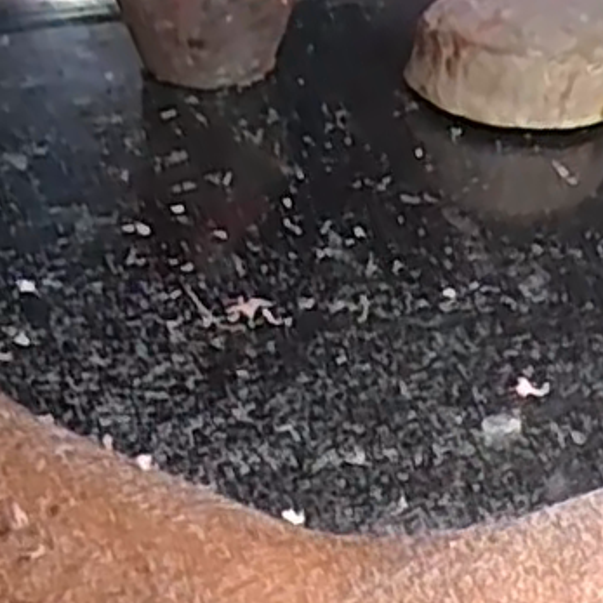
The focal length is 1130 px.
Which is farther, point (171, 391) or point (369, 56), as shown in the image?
point (369, 56)

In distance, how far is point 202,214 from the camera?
0.40 meters

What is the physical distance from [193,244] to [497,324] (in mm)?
106

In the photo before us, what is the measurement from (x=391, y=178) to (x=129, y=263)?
4.13 inches

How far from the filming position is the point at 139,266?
1.242 ft

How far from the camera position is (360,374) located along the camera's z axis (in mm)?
343

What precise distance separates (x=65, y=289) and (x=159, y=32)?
126 mm

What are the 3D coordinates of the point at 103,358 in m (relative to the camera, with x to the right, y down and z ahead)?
(-0.060, 0.017, 0.343)

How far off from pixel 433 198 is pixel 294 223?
0.177 ft

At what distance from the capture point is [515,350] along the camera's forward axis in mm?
355

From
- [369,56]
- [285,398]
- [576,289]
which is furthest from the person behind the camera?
[369,56]

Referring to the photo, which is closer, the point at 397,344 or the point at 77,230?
the point at 397,344

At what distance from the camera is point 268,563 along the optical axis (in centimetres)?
20.0

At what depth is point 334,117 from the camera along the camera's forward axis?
1.478 ft

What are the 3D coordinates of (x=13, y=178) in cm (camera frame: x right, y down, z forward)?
(-10.4, -4.5, 41.3)

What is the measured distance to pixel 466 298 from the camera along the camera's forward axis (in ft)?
1.22

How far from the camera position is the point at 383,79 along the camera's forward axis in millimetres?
471

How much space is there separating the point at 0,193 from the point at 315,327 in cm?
12.9

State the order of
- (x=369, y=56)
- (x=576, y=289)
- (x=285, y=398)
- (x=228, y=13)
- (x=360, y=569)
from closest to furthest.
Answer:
(x=360, y=569) < (x=285, y=398) < (x=576, y=289) < (x=228, y=13) < (x=369, y=56)

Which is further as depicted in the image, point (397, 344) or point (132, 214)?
point (132, 214)

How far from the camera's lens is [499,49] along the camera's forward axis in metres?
0.42

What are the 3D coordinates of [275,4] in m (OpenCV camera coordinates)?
(-0.010, -0.115, 0.438)
